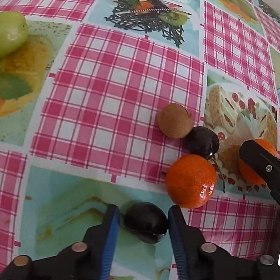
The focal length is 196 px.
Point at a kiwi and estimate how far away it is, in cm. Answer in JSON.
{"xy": [175, 121], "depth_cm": 12.8}
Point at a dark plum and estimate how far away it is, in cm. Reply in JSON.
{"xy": [146, 222], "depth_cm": 11.2}
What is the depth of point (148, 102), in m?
0.146
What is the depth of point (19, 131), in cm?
11.4
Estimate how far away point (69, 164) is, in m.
0.122
